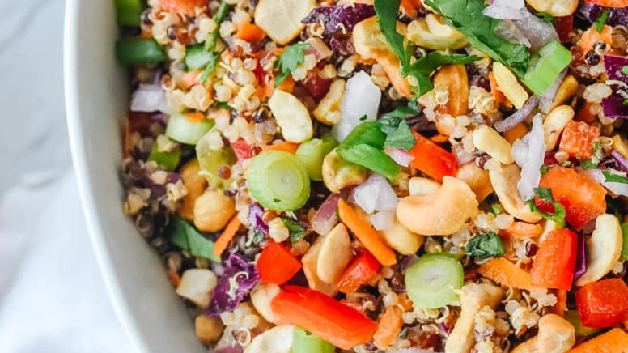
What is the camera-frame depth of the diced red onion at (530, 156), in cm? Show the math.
Opposite edges: (538, 112), (524, 200)
Actual span parallel to the image plane ≈ 2.2 cm
Span in pixels = sqrt((538 - 524)^2 + (200 - 112)^2) = 89 px
Focal length ≈ 2300 px
Distance = focal length * actual span / span in pixels = 2300 * 2.2 / 89 = 56.9 cm
